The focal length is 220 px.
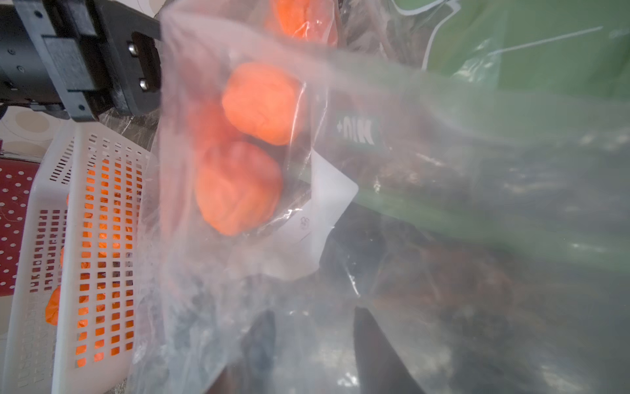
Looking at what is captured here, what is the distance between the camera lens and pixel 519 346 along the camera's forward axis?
0.380 ft

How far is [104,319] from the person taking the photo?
22.8 cm

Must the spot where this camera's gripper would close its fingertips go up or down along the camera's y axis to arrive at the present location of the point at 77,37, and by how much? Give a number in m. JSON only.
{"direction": "up", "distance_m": 0.144}

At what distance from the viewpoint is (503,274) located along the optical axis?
123mm

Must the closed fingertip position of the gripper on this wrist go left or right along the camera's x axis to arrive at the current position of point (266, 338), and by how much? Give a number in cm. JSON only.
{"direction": "left", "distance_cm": 1.8}

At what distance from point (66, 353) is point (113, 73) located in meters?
0.22

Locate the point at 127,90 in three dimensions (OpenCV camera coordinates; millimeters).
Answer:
(-139, -73, 163)

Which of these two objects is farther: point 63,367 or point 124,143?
point 124,143

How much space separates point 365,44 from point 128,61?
0.583 feet

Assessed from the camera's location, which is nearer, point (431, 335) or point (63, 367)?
point (431, 335)

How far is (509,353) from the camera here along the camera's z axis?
4.62 inches

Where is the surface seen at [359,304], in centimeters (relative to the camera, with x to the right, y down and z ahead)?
(3.3, 7.3, 16.0)

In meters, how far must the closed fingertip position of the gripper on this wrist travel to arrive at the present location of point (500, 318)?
0.11

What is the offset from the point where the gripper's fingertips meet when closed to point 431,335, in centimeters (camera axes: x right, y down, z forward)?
(7.2, 3.0, 4.2)

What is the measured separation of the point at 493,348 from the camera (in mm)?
121

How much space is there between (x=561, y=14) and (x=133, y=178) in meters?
0.43

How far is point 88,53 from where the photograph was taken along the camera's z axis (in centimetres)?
14.3

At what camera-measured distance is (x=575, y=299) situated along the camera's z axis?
0.354 feet

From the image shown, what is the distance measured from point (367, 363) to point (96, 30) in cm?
22.8

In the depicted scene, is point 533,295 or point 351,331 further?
point 351,331

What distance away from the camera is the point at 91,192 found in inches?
10.01

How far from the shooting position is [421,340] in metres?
0.14

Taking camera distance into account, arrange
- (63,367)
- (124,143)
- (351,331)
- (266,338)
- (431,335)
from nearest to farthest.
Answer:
(266,338)
(431,335)
(351,331)
(63,367)
(124,143)

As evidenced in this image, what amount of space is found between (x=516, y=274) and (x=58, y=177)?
2.004 ft

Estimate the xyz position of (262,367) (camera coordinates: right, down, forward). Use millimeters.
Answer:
(-18, 54, 74)

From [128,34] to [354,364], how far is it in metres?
0.27

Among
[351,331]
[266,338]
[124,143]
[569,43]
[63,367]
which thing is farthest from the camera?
[124,143]
